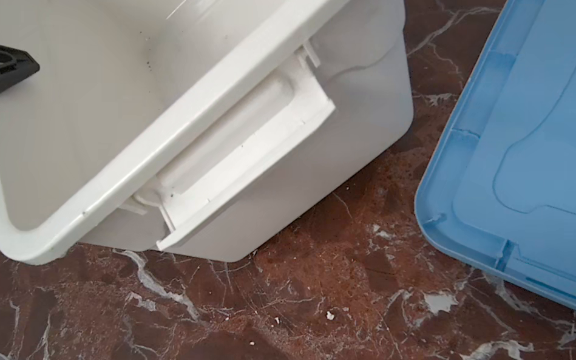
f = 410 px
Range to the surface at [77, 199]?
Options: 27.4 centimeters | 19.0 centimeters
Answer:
19.0 centimeters
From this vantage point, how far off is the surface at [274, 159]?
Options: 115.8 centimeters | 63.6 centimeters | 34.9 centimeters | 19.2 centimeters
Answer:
19.2 centimeters
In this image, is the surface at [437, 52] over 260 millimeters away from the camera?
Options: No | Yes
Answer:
Yes
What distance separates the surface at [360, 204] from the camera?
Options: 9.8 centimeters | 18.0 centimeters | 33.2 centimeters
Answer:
33.2 centimeters
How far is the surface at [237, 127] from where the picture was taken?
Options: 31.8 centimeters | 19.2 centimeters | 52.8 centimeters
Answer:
19.2 centimeters
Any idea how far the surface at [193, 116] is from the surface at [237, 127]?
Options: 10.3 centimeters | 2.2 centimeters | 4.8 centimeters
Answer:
2.2 centimeters
